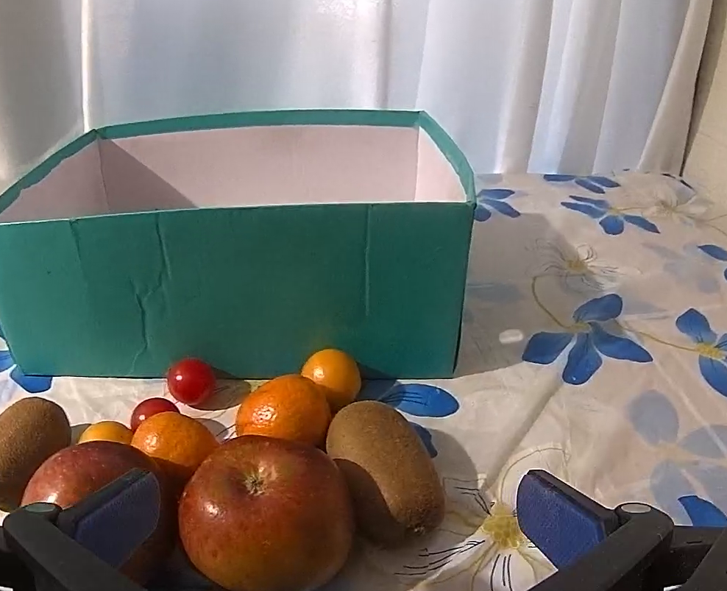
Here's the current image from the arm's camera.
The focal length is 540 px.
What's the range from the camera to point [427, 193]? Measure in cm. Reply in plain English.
Seen from the camera, point [427, 193] lies at a depth of 42.6 cm.

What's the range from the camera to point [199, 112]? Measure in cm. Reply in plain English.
Seen from the camera, point [199, 112] lies at a depth of 51.9 cm.

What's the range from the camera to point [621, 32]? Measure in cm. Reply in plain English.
Seen from the camera, point [621, 32] lies at a depth of 52.6 cm.

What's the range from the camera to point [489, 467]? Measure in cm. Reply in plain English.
Seen from the camera, point [489, 467] lies at a depth of 25.4 cm.

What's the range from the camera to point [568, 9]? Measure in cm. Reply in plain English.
Seen from the camera, point [568, 9] lies at a depth of 50.0 cm.

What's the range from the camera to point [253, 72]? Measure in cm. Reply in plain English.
Seen from the camera, point [253, 72] lies at a depth of 51.2 cm.

